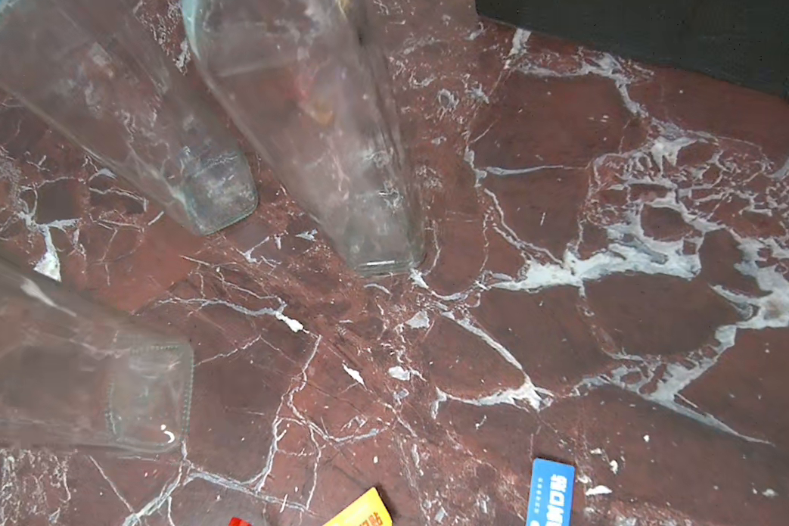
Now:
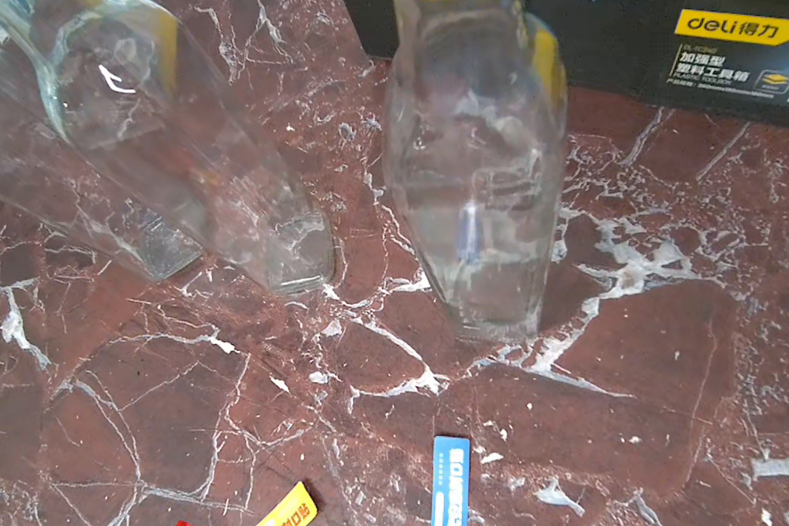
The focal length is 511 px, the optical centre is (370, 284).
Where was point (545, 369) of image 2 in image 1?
[667, 399]
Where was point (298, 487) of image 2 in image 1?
[370, 493]
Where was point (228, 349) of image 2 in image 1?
[295, 327]
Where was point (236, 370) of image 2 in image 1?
[303, 352]
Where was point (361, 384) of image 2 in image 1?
[448, 386]
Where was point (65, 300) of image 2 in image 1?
[110, 248]
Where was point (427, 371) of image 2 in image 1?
[528, 383]
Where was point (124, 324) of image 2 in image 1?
[176, 283]
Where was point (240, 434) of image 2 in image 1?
[305, 424]
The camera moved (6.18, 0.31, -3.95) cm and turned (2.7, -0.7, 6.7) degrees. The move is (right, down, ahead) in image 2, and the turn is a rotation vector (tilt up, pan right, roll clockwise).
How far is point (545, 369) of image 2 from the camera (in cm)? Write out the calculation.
In image 1: (667, 399)
Lens distortion: small, but non-square pixels can throw off triangulation
Estimated depth ≈ 30.4 cm
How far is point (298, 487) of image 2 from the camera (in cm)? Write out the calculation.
In image 1: (370, 493)
Lens distortion: small, but non-square pixels can throw off triangulation
Estimated depth ≈ 31.9 cm
